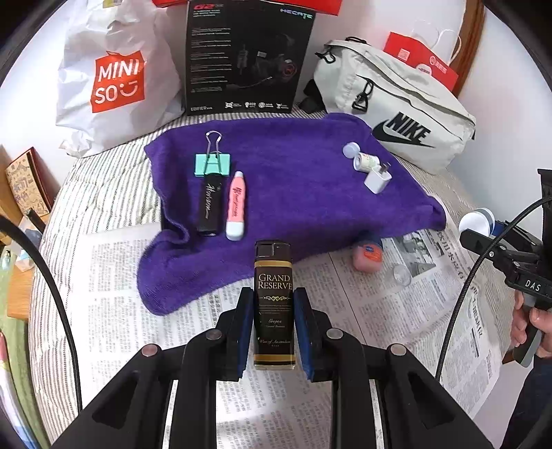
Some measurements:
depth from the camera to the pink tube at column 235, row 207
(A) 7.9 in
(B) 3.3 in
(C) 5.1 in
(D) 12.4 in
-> A
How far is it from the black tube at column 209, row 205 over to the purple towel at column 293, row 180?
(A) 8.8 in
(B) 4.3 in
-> B
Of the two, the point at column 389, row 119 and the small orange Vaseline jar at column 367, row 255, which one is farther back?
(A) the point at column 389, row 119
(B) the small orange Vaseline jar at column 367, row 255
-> A
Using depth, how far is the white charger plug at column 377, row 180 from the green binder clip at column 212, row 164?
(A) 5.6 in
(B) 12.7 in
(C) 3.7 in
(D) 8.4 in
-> D
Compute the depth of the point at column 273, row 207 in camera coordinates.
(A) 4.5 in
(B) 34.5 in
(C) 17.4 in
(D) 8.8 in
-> D
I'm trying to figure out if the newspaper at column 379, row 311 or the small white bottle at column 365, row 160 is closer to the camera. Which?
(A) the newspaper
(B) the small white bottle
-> A
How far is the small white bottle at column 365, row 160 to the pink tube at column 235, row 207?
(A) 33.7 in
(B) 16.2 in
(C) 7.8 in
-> C
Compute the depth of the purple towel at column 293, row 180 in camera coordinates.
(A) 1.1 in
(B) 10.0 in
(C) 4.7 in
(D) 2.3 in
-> B
